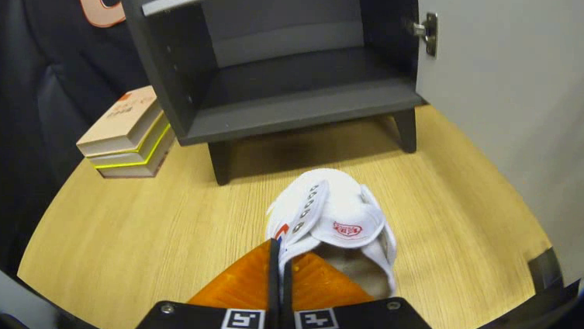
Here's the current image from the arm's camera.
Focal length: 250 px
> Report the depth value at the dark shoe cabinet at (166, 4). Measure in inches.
It's roughly 7.6 in from the lens.
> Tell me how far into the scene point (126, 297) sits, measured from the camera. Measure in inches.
Somewhere near 10.3 in.
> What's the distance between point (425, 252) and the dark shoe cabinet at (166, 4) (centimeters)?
About 44.9 cm.
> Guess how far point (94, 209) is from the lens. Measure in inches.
16.3 in.
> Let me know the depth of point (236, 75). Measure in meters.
About 0.483 m.
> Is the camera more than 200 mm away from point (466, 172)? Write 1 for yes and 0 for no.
1
